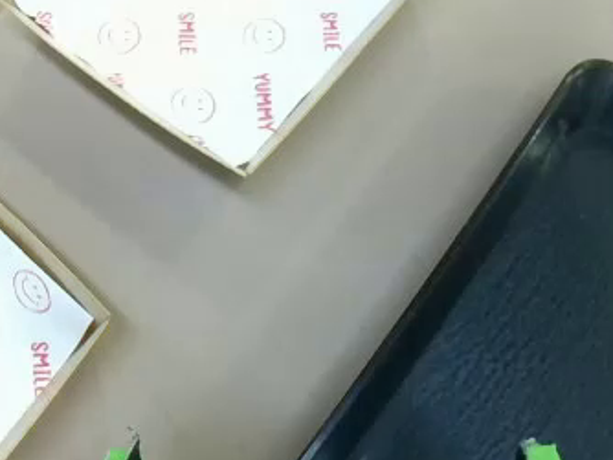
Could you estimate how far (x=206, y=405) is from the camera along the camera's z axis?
238 millimetres

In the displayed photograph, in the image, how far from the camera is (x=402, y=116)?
10.83 inches

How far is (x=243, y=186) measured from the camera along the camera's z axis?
10.24 inches

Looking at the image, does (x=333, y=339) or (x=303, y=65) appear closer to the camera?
(x=333, y=339)

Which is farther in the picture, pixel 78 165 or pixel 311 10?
pixel 311 10

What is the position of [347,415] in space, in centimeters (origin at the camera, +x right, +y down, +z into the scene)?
(1.4, 6.3, 22.0)

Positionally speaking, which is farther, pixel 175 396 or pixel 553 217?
pixel 553 217

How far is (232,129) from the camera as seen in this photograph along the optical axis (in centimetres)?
26.5

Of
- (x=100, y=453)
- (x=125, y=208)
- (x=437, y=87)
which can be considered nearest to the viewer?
(x=100, y=453)

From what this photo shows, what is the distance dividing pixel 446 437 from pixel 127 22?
21.6cm

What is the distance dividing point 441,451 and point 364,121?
13.6cm

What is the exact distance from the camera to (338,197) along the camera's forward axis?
263mm

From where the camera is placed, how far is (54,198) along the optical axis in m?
0.250

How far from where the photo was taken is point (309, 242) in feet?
0.845

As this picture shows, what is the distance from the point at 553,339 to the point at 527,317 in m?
0.015

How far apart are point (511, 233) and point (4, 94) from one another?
0.220 meters

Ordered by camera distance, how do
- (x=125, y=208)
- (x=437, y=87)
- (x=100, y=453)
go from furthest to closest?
(x=437, y=87) → (x=125, y=208) → (x=100, y=453)

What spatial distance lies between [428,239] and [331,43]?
0.310ft

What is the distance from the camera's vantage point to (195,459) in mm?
233

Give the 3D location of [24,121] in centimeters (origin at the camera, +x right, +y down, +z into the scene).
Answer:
(-11.7, -4.6, 25.6)

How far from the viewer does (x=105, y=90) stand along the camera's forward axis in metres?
0.263

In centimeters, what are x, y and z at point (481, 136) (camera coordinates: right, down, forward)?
(7.5, -4.1, 27.7)

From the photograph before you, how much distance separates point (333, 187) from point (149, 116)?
3.13 inches
